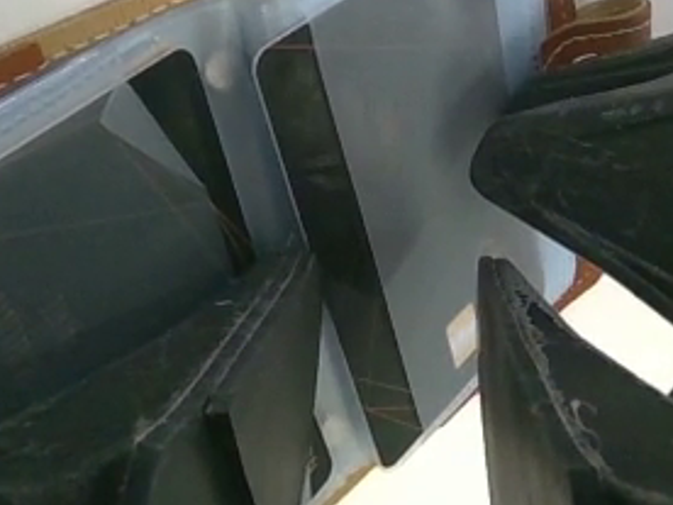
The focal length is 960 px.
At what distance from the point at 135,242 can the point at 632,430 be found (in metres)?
0.077

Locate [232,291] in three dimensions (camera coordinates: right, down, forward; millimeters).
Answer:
(-13, 5, 123)

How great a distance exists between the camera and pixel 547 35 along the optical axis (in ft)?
0.569

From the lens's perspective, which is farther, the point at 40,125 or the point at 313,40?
the point at 313,40

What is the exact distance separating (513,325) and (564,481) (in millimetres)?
44

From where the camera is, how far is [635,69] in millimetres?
162

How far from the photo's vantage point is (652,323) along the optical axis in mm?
250

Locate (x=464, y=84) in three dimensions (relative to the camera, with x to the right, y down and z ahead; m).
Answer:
(0.022, -0.029, 0.163)

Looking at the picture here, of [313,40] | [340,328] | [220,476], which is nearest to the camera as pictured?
[220,476]

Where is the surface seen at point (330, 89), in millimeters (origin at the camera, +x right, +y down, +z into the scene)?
(-1, -25, 145)

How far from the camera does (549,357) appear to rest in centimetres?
9.8

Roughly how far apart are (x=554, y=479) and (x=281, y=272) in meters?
0.070

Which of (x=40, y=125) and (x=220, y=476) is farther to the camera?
(x=40, y=125)

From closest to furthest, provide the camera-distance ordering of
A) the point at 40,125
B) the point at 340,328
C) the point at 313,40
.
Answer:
1. the point at 40,125
2. the point at 313,40
3. the point at 340,328

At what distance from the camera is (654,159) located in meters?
0.141

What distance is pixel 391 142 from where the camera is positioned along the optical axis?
15.6cm

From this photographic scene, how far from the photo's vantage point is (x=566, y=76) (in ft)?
0.556

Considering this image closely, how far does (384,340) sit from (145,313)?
0.164 feet

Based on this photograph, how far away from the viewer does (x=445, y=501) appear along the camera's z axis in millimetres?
214

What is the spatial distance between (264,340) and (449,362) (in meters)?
0.082

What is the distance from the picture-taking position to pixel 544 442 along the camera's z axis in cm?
7.8
